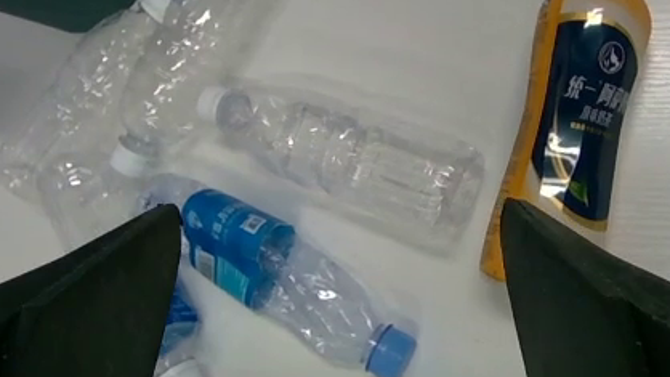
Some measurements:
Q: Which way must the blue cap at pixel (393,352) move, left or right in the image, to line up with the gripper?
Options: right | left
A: left
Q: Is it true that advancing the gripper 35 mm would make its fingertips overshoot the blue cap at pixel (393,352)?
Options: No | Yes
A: No
